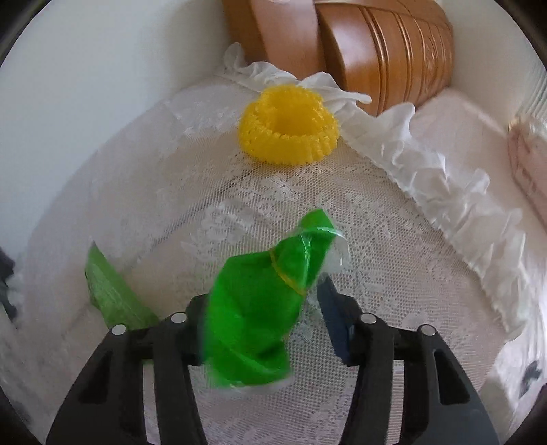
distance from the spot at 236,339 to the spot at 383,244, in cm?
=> 11.4
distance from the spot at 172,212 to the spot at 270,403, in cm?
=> 16.9
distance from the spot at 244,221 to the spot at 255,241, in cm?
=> 1.9
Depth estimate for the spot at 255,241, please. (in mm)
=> 150
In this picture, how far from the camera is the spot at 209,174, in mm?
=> 185
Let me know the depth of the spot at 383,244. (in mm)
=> 136
